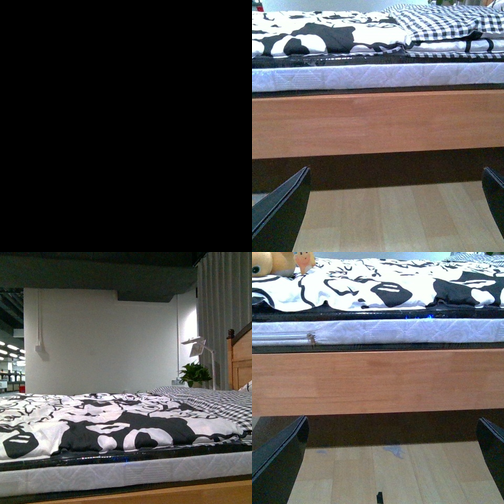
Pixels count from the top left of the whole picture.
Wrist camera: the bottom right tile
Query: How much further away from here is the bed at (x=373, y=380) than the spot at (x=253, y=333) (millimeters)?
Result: 81
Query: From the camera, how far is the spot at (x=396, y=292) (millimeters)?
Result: 448
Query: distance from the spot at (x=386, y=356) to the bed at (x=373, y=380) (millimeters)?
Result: 66
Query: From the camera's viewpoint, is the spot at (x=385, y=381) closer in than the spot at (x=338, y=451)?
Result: Yes
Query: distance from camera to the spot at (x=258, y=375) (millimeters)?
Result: 449
